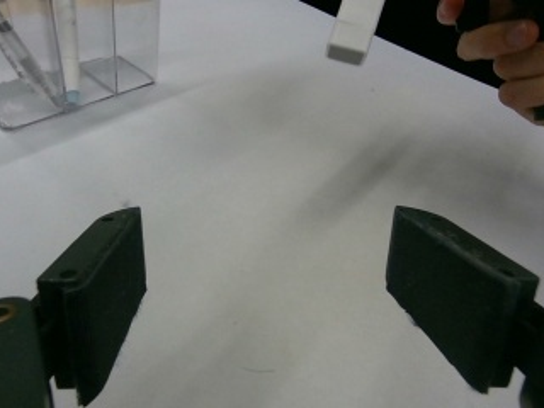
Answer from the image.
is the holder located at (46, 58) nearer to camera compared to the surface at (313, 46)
yes

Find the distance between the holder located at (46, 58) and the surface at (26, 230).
About 11.0 cm, straight-line.

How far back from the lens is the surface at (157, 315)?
The camera is 16.3 cm from the surface at (157, 315).

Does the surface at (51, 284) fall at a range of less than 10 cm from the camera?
yes

